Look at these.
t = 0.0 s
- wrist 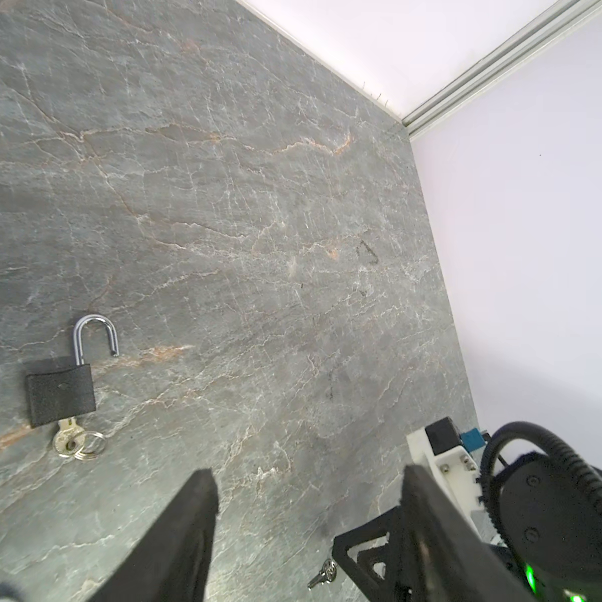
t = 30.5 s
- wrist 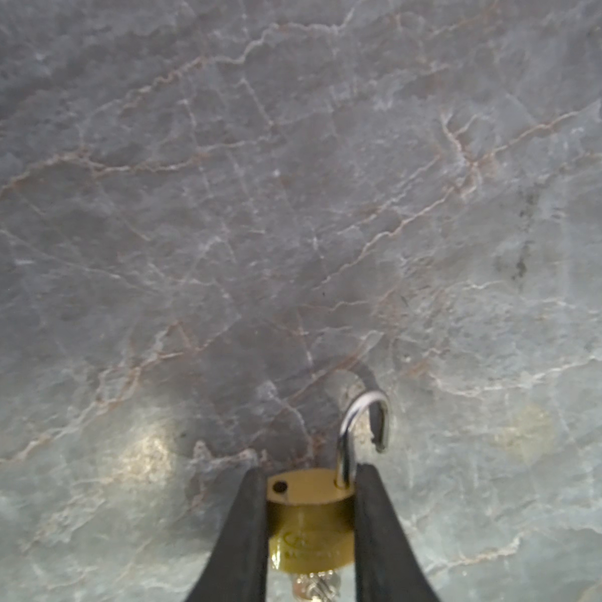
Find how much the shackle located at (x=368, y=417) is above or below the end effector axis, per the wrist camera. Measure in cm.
Up: 1.1cm.

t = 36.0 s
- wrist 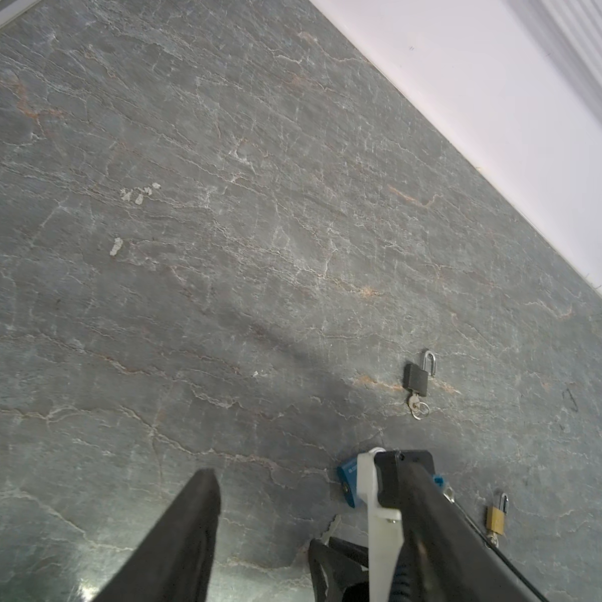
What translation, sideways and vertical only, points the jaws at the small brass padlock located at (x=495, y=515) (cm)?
Right: 24.0cm, then down: 32.4cm.

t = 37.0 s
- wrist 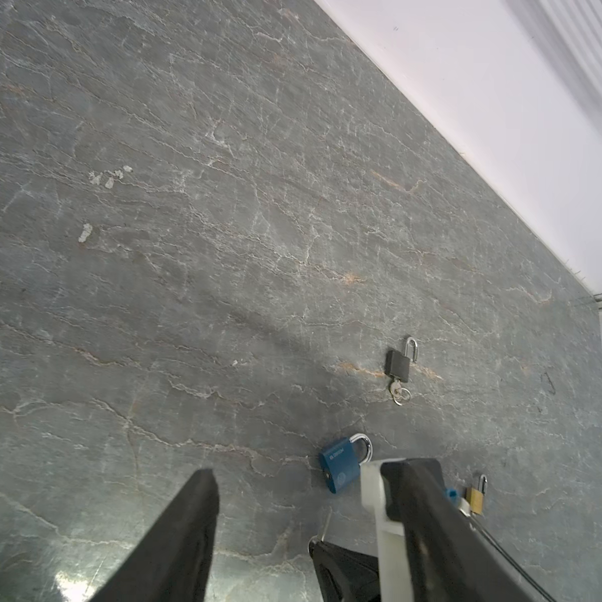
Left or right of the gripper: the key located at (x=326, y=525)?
Right.

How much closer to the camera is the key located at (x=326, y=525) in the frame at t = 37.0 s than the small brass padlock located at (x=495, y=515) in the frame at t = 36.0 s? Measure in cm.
9.1cm.

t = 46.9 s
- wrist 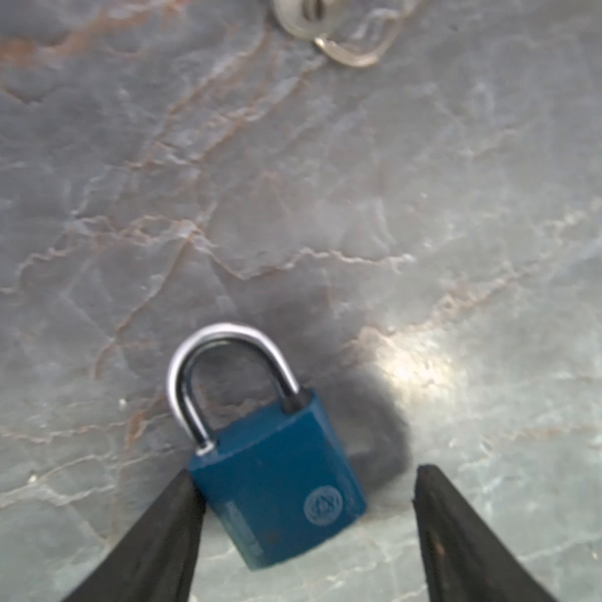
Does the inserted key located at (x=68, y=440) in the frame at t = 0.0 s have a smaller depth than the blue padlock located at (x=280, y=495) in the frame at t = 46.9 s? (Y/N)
N.

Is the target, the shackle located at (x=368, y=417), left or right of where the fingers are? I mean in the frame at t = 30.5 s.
Right.

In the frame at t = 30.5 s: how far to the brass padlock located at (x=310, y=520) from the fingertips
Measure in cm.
About 0.8cm.

